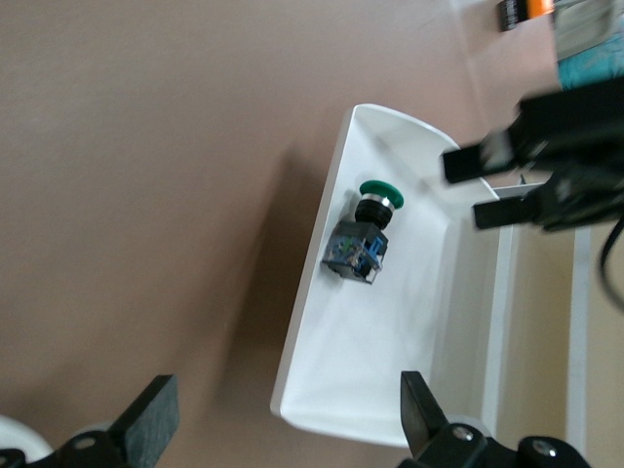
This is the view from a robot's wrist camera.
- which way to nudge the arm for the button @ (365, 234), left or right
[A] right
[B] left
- A
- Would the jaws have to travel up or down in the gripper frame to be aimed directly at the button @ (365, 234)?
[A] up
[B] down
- A
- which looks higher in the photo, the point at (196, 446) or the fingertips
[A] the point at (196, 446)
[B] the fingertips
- B
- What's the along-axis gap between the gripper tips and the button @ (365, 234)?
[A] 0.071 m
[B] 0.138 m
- B
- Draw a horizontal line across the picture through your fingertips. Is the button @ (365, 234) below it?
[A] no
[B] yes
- A
